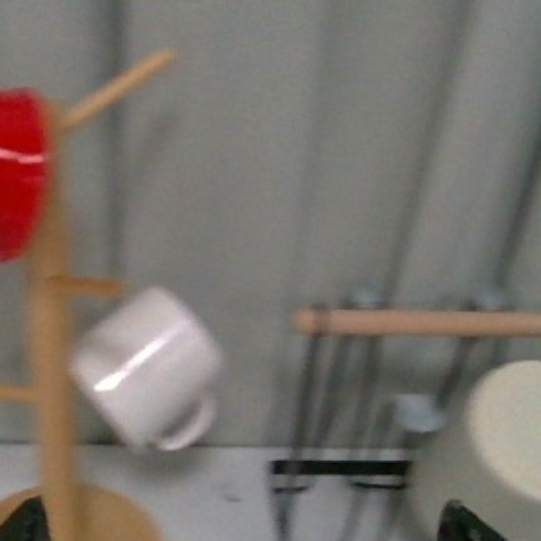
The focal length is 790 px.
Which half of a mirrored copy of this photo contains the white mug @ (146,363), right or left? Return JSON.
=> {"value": "right"}
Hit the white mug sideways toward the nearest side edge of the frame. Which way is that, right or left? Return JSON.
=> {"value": "left"}
